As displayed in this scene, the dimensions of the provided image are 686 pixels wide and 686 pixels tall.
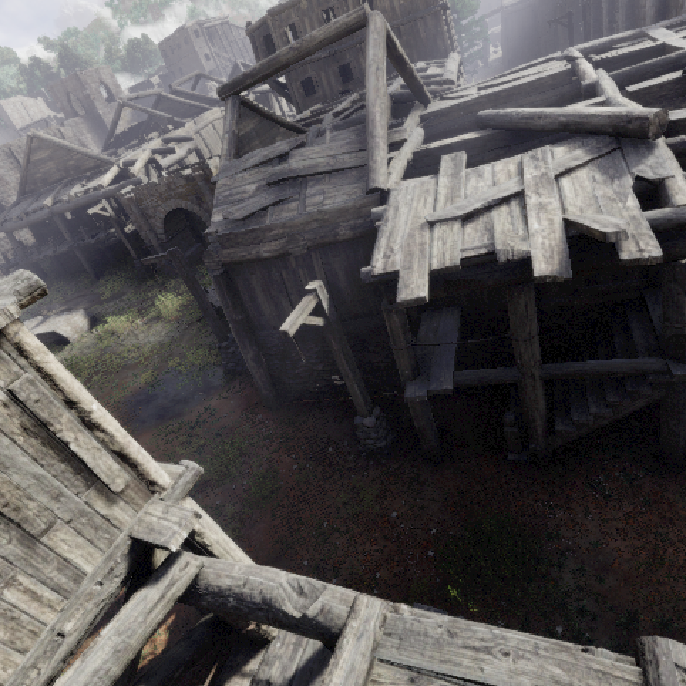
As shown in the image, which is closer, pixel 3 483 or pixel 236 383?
pixel 3 483

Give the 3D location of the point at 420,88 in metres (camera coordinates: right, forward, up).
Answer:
(2.52, 14.62, 8.27)

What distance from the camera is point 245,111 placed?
1392 cm

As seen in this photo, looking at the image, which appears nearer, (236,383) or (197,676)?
(197,676)

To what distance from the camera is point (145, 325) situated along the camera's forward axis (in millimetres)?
22102

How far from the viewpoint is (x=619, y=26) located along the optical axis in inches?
904

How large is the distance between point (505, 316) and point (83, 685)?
9384 mm

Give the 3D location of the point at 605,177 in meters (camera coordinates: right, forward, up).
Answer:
(4.12, 7.06, 2.61)

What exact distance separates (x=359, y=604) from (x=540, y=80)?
46.6ft

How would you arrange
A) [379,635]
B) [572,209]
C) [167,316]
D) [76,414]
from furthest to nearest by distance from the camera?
[167,316], [572,209], [76,414], [379,635]

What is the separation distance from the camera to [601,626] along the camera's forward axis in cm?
715

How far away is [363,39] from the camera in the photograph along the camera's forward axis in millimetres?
24532

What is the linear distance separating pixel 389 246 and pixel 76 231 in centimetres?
3001

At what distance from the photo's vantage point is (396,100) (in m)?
16.5

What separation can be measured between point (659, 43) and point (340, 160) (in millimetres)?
9074

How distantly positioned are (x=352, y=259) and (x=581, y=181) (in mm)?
4983

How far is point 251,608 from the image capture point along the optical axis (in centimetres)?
489

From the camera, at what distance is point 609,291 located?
924 centimetres

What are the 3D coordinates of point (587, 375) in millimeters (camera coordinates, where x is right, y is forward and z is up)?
(4335, 8044, -551)

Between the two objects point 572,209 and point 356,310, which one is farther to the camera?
point 356,310

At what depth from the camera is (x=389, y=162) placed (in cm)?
1142

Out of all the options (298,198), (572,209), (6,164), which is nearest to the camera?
(572,209)

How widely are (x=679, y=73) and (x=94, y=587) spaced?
42.7 feet
